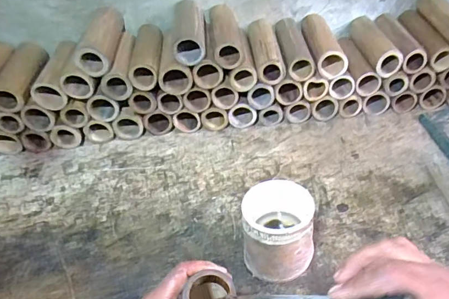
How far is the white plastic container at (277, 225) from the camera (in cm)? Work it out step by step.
Edge pixels: (277, 179), (277, 282)
Physical size ≈ 14.8 cm
Size in the image = 282 - 179 = 103 px
Focal length ≈ 410 px
Distance from the camera = focal length * physical size / size in the image = 410 * 14.8 / 103 = 58.9 cm
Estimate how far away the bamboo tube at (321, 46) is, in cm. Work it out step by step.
Edge pixels: (307, 15), (338, 77)
Physical size ≈ 14.1 cm
Size in the image = sqrt((338 - 307)^2 + (77 - 15)^2) = 69 px
Distance from the camera = focal length * physical size / size in the image = 410 * 14.1 / 69 = 83.8 cm
